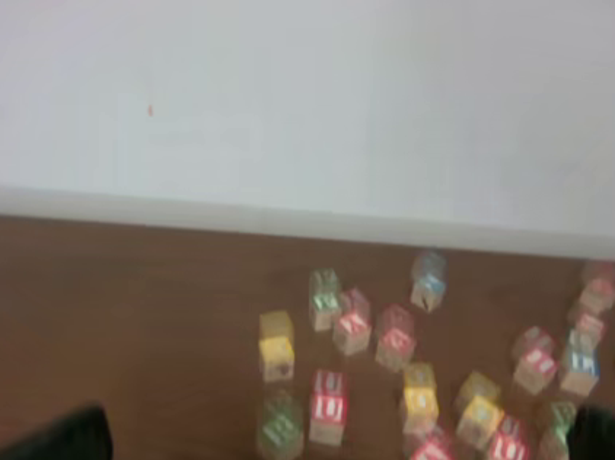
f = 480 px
If a robot told to pick up whichever of the red-faced cube at (x=534, y=373) or the block at (x=395, y=325) is on the right grabbed the wrong one, which did it grab?
The block
If this photo were mirrored by mistake, on which side of the block at (x=395, y=325) would the red-faced cube at (x=534, y=373) appear, right or left?
Left
